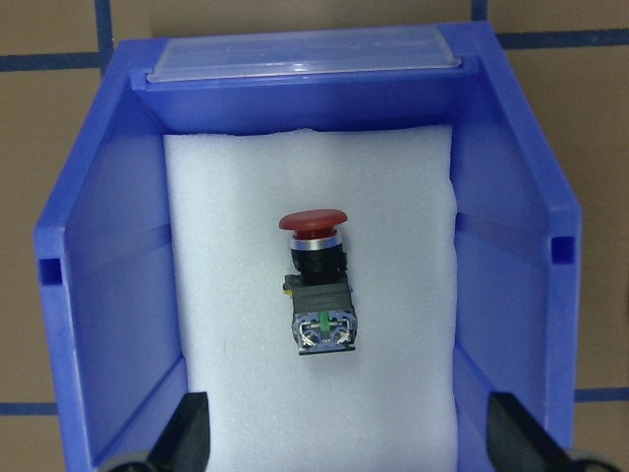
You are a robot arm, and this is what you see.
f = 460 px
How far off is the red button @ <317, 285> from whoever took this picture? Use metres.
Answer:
That's 0.250 metres.
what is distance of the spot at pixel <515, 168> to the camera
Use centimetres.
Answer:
Its depth is about 19.2 centimetres.
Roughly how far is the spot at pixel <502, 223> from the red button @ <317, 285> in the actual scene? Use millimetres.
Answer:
Estimated: 99 millimetres.
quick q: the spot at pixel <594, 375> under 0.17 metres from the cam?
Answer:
No.
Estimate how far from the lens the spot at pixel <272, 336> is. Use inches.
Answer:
I'd say 11.3 inches.
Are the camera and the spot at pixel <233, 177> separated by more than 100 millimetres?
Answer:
Yes.
